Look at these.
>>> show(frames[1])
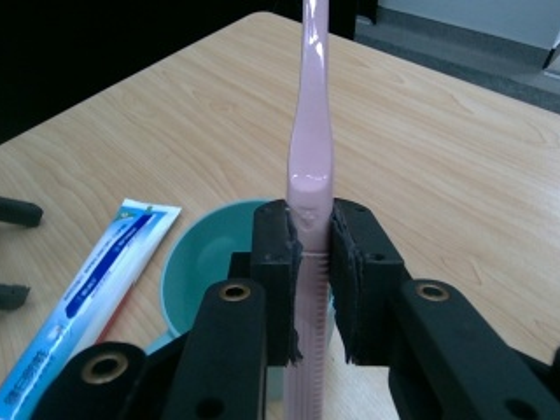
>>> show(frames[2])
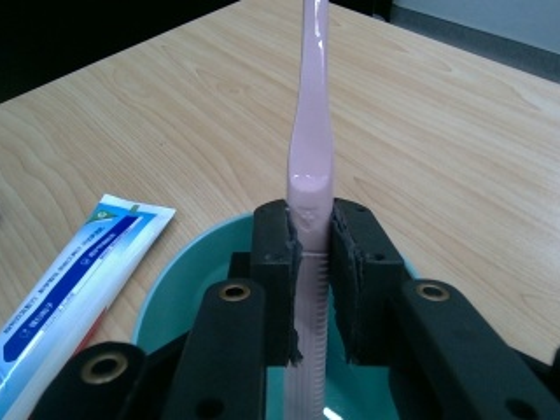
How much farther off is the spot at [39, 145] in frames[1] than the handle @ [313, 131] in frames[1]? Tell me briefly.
Just about 13.4 inches.

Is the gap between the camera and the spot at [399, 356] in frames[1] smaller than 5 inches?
Yes.

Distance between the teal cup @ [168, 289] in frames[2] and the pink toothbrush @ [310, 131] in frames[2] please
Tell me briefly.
I'd say 2.8 inches.

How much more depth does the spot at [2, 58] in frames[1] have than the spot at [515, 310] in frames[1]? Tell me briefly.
About 12.1 inches.

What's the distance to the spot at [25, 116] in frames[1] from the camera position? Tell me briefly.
It's 24.4 inches away.

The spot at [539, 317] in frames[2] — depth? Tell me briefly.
Maybe 8.0 inches.

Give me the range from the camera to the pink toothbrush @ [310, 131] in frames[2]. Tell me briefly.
About 3.6 inches.

